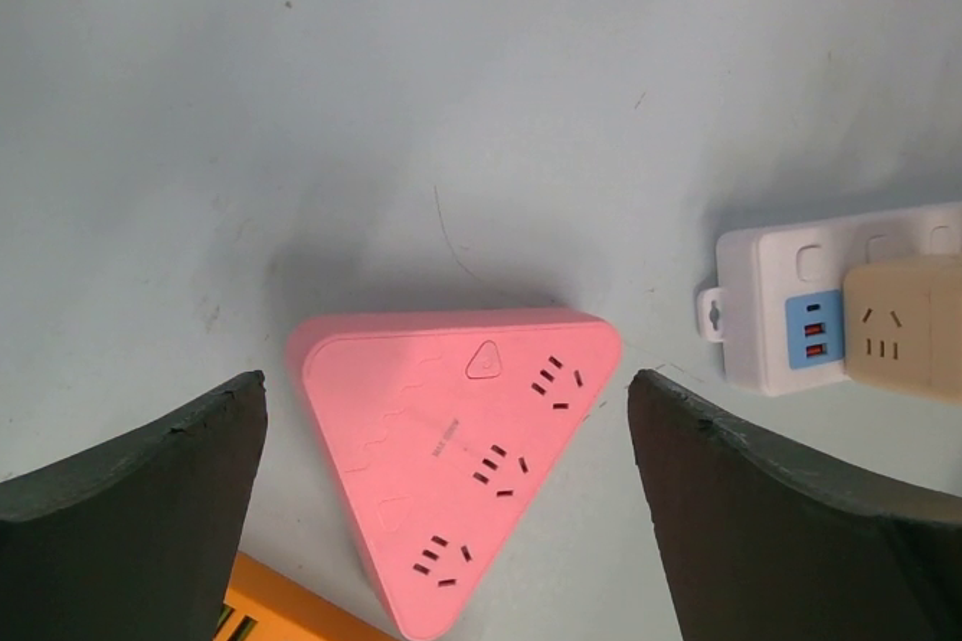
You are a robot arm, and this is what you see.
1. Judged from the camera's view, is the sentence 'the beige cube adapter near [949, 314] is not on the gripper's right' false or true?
false
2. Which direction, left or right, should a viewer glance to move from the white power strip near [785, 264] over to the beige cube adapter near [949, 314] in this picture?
right
